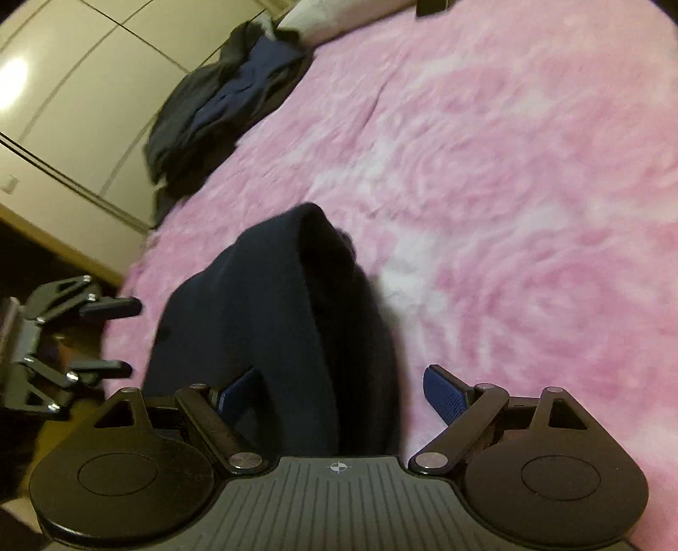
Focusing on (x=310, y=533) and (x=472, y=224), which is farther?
(x=472, y=224)

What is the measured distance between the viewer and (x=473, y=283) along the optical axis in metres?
0.160

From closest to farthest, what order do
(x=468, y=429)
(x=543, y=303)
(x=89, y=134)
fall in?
(x=468, y=429) < (x=543, y=303) < (x=89, y=134)

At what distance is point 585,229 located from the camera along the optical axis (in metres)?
0.128

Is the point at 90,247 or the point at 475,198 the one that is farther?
the point at 90,247

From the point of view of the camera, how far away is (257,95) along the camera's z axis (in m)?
0.572

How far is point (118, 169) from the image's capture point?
134.0 cm

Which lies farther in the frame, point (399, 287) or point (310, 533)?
point (399, 287)

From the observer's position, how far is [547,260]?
5.42 inches

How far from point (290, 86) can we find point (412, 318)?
24.27 inches

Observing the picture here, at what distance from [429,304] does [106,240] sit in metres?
1.837

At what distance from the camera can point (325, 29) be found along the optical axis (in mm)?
613

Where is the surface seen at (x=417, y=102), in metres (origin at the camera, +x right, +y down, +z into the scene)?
(0.086, -0.198, 0.277)

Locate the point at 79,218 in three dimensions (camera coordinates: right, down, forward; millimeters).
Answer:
(-1392, -406, 1260)

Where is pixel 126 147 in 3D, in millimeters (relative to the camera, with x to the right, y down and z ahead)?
(-1162, -812, 1328)

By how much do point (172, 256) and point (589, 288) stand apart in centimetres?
59.0

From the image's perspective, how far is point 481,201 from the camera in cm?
18.3

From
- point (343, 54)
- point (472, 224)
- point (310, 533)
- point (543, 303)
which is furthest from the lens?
point (343, 54)

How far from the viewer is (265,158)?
17.46 inches

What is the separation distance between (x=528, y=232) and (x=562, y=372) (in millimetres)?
83

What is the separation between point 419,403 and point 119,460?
0.133 meters

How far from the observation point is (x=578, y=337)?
0.110 metres

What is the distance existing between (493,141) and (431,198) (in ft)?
0.231
